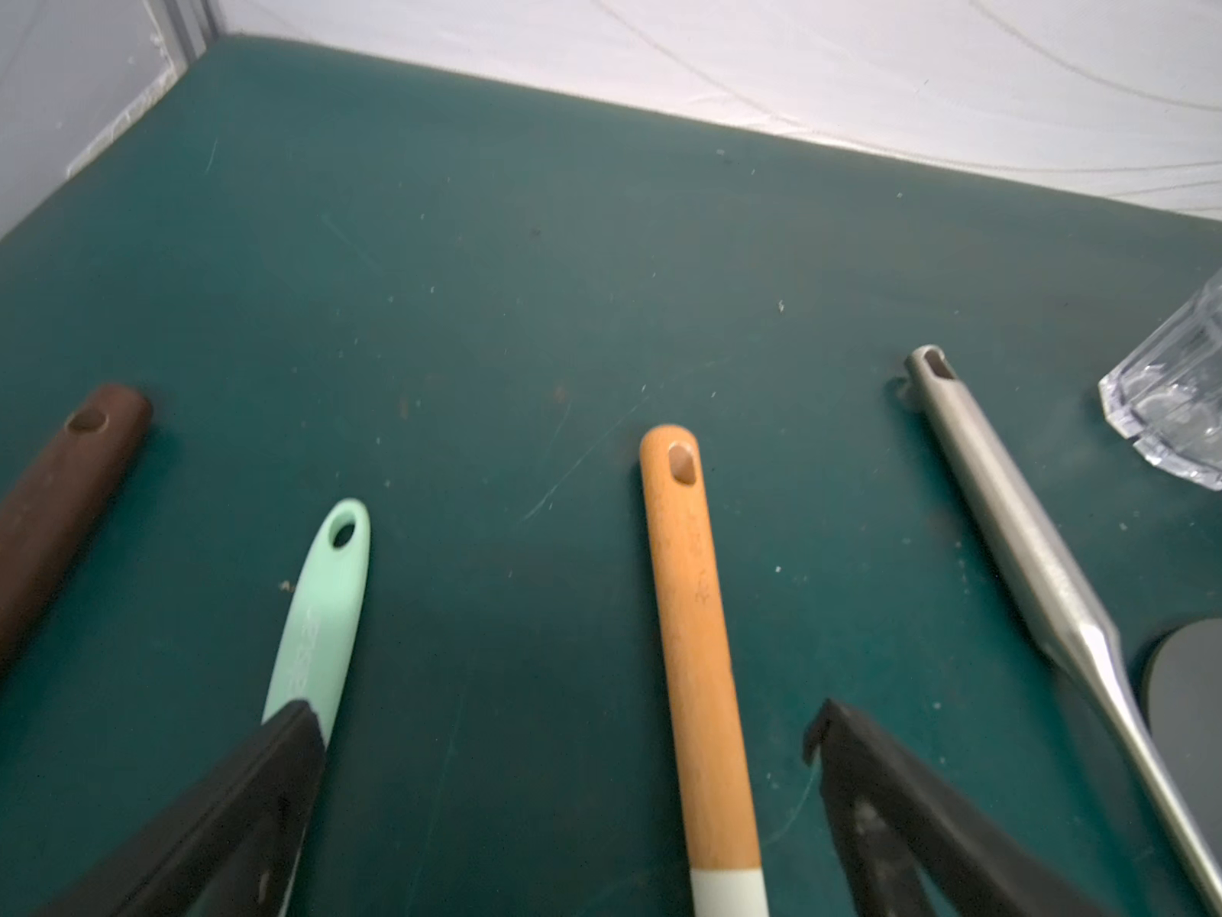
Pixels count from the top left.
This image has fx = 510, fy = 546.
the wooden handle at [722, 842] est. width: 2 cm
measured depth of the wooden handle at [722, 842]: 12 cm
